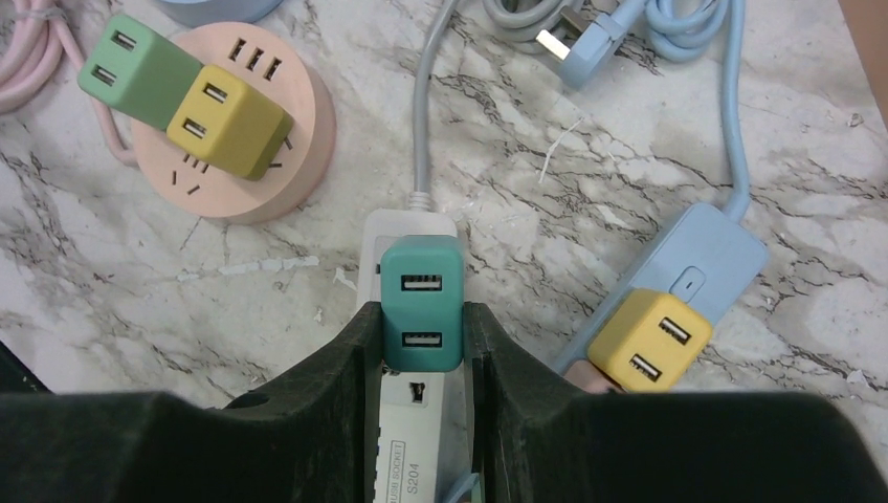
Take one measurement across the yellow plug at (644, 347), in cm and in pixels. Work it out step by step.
Physical span ≈ 3.9 cm
Edges: (618, 382), (681, 301)
Span in the image = √((681 − 618)² + (382 − 301)²) = 103 px
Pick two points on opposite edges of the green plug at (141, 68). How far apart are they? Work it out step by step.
Physical span ≈ 3.9 cm
Edges: (117, 109), (160, 36)
Span in the image = √((160 − 117)² + (109 − 36)²) = 85 px
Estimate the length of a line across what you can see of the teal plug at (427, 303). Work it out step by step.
Physical span ≈ 2.4 cm
Edges: (381, 303), (462, 303)
Span in the image = 462 − 381 = 81 px
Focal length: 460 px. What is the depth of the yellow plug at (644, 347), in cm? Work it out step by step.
Depth = focal length × physical span / span in the image = 460 × 3.9 / 103 = 17.4 cm
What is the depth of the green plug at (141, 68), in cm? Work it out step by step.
Depth = focal length × physical span / span in the image = 460 × 3.9 / 85 = 21.1 cm
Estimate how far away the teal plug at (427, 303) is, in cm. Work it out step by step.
Depth = focal length × physical span / span in the image = 460 × 2.4 / 81 = 13.6 cm
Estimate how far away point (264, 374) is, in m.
0.27
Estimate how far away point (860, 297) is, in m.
0.23
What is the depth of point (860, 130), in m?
0.23
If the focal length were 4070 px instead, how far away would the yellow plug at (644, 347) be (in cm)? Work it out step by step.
Depth = focal length × physical span / span in the image = 4070 × 3.9 / 103 = 154.1 cm
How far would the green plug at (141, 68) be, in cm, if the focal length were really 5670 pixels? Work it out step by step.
Depth = focal length × physical span / span in the image = 5670 × 3.9 / 85 = 260.2 cm
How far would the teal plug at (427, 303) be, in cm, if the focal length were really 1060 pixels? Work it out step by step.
Depth = focal length × physical span / span in the image = 1060 × 2.4 / 81 = 31.4 cm
